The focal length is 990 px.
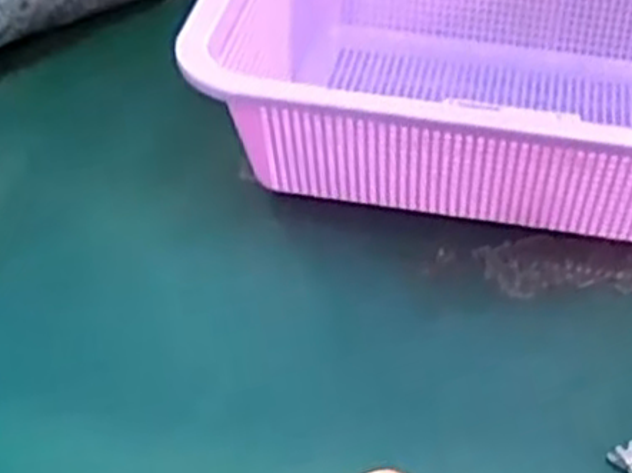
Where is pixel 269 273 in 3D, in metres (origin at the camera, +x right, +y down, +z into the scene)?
(-0.018, 0.015, 0.404)

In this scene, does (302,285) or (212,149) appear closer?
(302,285)

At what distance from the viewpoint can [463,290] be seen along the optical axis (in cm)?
39.3

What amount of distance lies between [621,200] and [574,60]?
135 millimetres

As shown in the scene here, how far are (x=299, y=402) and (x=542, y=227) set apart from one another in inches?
5.32

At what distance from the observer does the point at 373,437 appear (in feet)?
1.122

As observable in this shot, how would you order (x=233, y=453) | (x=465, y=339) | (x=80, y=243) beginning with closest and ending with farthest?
(x=233, y=453)
(x=465, y=339)
(x=80, y=243)

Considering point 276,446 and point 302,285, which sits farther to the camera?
point 302,285

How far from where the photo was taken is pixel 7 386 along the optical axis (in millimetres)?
363

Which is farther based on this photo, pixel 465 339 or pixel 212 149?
pixel 212 149

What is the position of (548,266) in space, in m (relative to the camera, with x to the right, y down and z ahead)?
(0.096, 0.012, 0.404)

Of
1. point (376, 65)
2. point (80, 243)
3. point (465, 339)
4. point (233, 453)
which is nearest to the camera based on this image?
point (233, 453)

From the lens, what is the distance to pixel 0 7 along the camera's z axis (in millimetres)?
480

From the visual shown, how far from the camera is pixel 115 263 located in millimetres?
409

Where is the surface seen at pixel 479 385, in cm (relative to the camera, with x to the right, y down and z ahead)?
(6.0, 5.4, 35.7)

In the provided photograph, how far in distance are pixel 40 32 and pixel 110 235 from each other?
15.0 centimetres

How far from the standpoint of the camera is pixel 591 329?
37.6 centimetres

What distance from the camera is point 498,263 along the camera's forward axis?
40.6cm

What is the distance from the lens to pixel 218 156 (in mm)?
455

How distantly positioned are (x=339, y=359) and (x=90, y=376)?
0.090m

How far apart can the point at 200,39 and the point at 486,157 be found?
0.121 m

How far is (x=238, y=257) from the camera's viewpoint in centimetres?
41.2
